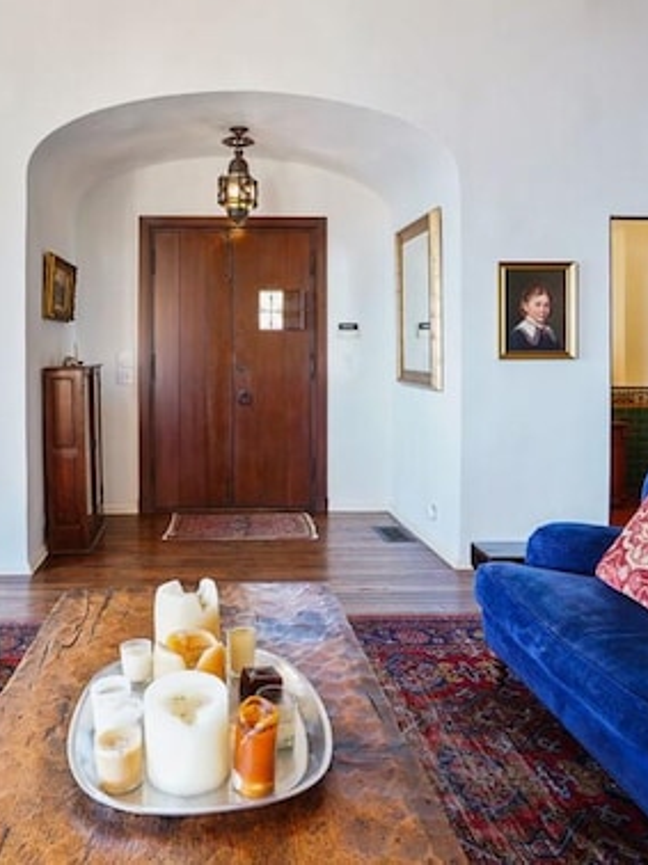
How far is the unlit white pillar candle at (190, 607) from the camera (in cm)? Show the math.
Edge pixels: (152, 611), (220, 611)
Real span ≈ 16.0 cm
Apparent span = 220 - 152 = 68 px
Focal length ≈ 740 px
Distance = focal length * real span / apparent span = 740 * 16.0 / 68 = 174.1 cm
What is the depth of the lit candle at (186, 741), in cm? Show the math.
Edge pixels: (186, 670), (186, 797)
Real span ≈ 22.0 cm
Apparent span = 797 - 670 = 127 px
Distance = focal length * real span / apparent span = 740 * 22.0 / 127 = 128.2 cm
